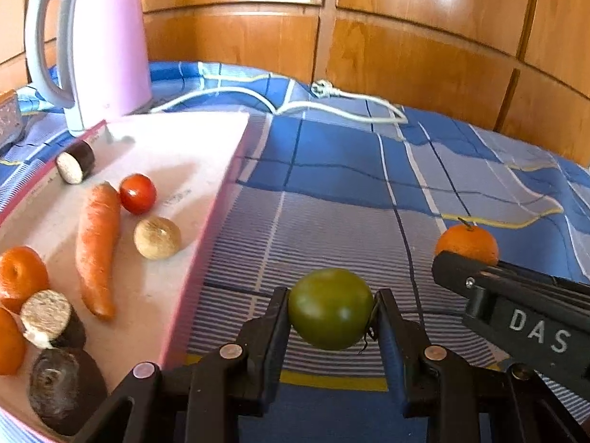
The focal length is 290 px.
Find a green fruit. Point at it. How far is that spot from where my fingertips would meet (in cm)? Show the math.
Where the fingertips would meet: pixel (331, 294), depth ~ 13.1 cm
Green fruit: pixel (329, 302), depth ~ 10.1 cm
Forward = object depth - fingertip depth = 10.1 - 13.1 = -3.0 cm
Right of the fingertips ~ 0.0 cm
Down from the fingertips ~ -0.5 cm
Straight-line distance = sqrt(forward**2 + right**2 + down**2) = sqrt((-3.0)**2 + 0.0**2 + (-0.5)**2) = 3.0 cm
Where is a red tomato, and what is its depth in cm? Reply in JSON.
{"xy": [136, 190], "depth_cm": 17.0}
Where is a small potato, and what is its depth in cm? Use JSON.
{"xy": [157, 235], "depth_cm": 14.3}
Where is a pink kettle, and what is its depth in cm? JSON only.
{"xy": [104, 75], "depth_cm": 25.2}
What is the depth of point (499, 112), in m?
0.516
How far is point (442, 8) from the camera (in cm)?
39.7
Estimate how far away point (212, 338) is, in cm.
12.6
